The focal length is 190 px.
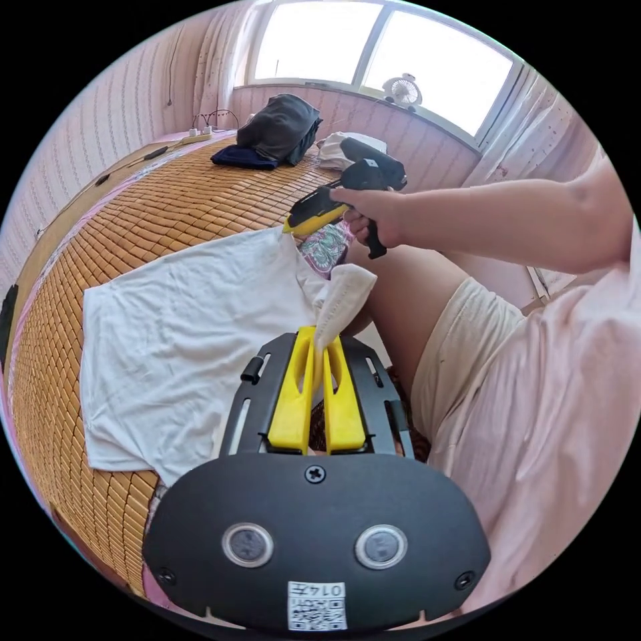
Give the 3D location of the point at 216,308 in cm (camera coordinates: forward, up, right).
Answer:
(24.2, 2.6, -15.0)

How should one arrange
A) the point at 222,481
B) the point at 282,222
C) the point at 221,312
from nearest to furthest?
1. the point at 222,481
2. the point at 221,312
3. the point at 282,222

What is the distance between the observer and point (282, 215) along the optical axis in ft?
1.167

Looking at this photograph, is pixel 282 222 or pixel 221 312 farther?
pixel 282 222

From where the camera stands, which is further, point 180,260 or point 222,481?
point 180,260

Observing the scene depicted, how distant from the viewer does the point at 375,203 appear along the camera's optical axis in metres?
0.192

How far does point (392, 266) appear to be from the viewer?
0.854 feet

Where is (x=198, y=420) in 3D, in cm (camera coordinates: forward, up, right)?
(18.4, -11.4, -15.1)

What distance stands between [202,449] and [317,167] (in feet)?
2.571

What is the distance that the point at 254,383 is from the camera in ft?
0.264

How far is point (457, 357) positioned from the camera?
0.596 ft

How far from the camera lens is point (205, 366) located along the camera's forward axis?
21.0cm

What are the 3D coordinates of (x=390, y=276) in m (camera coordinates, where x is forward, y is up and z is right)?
(0.261, 0.075, 0.099)

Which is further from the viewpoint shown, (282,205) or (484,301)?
(282,205)

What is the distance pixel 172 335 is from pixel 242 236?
21.1 cm

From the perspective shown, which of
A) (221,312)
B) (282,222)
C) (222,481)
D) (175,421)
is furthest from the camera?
(282,222)

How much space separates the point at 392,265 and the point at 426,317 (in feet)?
0.311

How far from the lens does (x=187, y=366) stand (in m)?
0.203

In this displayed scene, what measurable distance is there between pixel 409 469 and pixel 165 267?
390 millimetres

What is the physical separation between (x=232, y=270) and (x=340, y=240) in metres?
0.237

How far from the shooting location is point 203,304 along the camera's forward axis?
0.240 metres

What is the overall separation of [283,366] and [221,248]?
0.298 meters

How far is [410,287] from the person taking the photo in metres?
0.237
